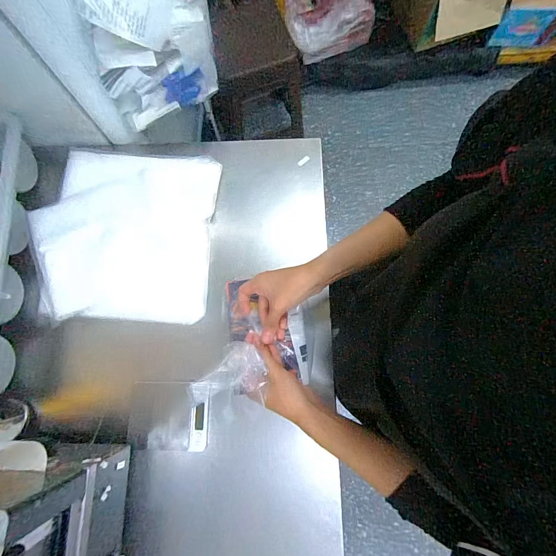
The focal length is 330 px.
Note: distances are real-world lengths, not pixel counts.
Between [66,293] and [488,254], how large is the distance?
62.3 centimetres

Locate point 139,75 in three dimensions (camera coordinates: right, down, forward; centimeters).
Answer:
(-21.0, -30.6, 49.6)

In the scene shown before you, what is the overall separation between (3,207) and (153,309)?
329 millimetres

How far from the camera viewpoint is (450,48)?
1.489 metres

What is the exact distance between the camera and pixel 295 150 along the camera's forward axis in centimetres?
64.0

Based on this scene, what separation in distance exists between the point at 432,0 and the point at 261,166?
1385mm

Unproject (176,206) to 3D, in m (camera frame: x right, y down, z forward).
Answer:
(-0.184, -0.130, 0.595)

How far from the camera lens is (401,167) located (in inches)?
59.05

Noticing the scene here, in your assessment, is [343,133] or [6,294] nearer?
[6,294]

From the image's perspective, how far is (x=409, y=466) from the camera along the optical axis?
357mm

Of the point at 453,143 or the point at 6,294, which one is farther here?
the point at 453,143

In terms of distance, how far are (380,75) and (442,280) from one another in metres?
1.495

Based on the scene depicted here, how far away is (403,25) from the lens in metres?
1.423

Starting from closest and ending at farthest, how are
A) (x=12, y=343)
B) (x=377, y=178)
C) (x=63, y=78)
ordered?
(x=63, y=78) < (x=12, y=343) < (x=377, y=178)

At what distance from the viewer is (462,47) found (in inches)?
58.36

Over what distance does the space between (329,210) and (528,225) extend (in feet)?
3.624

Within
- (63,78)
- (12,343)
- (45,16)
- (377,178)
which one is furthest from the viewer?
(377,178)

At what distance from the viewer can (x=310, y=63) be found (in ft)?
4.826

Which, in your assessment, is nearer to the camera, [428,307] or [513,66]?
[428,307]

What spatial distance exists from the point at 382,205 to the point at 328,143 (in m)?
0.395

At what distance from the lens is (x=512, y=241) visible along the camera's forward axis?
389mm

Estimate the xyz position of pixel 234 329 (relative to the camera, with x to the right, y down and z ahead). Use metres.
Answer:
(-0.067, 0.079, 0.509)

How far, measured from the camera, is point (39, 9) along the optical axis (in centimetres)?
40.2
